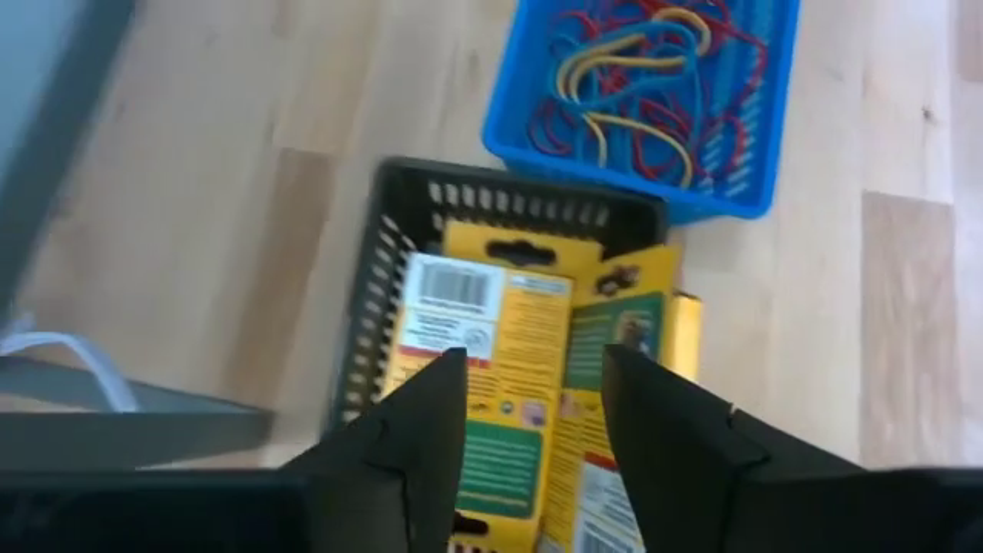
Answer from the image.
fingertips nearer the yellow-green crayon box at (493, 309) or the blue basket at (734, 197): yellow-green crayon box
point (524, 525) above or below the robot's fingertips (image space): below
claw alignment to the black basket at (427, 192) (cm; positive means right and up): [-3.8, 2.0]
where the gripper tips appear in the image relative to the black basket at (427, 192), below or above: below
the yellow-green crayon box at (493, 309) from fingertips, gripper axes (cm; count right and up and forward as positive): [-1.1, -2.7, 9.6]
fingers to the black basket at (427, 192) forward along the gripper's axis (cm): 10.7
